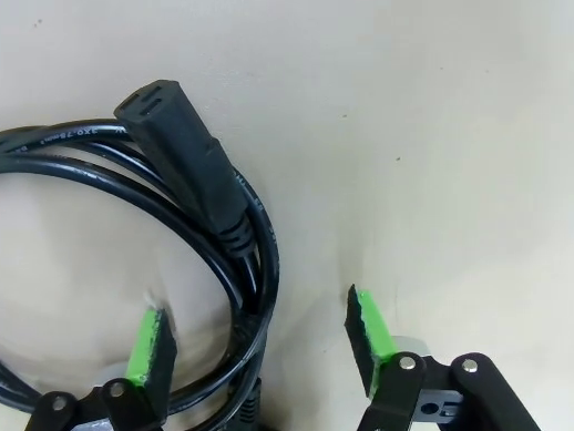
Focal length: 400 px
which one closer to camera, the point at x=37, y=370 or the point at x=126, y=114?
the point at x=126, y=114
which one closer to camera, the point at x=225, y=145 or the coil at x=81, y=171?
the coil at x=81, y=171
which one closer to camera, the point at x=478, y=219 or the point at x=149, y=325?
the point at x=149, y=325
How far is the point at x=345, y=28 from me, looking through this camera in mm?
122 millimetres
Quick one: depth of the point at x=3, y=115 in mm?
114 millimetres
How distant is the point at x=126, y=114 from the coil at x=81, y=171 in mm?
31 millimetres
